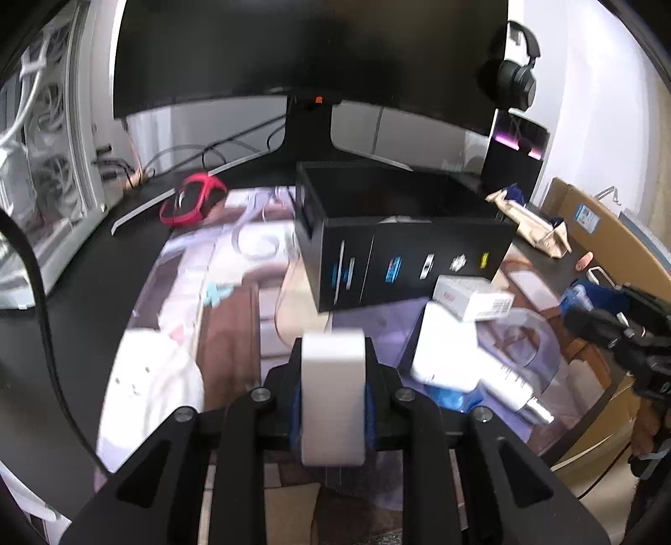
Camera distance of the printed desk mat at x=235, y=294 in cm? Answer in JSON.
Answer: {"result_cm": 19.0}
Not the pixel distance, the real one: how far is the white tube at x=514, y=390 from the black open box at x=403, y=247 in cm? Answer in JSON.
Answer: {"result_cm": 11.9}
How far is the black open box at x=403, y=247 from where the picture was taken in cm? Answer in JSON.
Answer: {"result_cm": 16.0}
